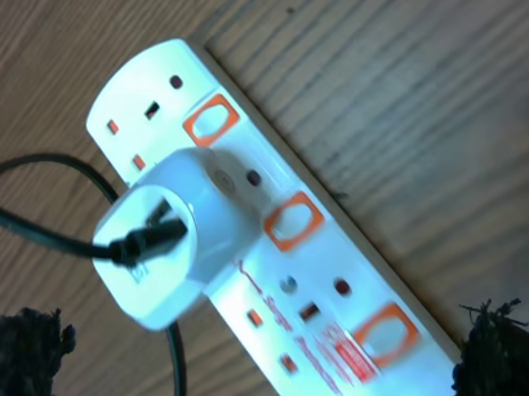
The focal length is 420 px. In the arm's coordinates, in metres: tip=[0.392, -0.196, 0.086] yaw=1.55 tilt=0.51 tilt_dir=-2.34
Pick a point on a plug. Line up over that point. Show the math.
Plug: at (186, 195)
Where the gripper would land: (338, 255)
Offset right in the picture ≈ -0.045 m
Offset up in the picture ≈ 0.025 m
Picture right, in the arm's axes = (cos(yaw), sin(yaw)) = (cos(1.55), sin(1.55)) = (0.021, 1.000)
Picture up, in the arm's axes = (-sin(yaw), cos(yaw)) = (-1.000, 0.021)
Move = offset right · picture right + offset up · picture up = -0.045 · (0.021, 1.000) + 0.025 · (-1.000, 0.021) = (-0.026, -0.044) m
Target = tip + move = (0.392, -0.196) + (-0.026, -0.044) = (0.366, -0.240) m
Length of the move = √((-0.026)² + (-0.044)²) = 0.051 m
Lined up to begin with (within 0.02 m)? 0.051 ≥ 0.02, so no
